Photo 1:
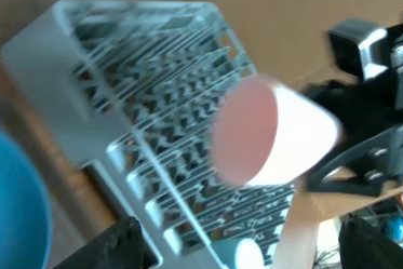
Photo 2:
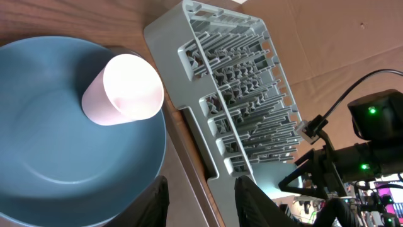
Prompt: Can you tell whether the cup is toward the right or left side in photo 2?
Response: left

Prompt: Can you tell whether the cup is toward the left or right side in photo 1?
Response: right

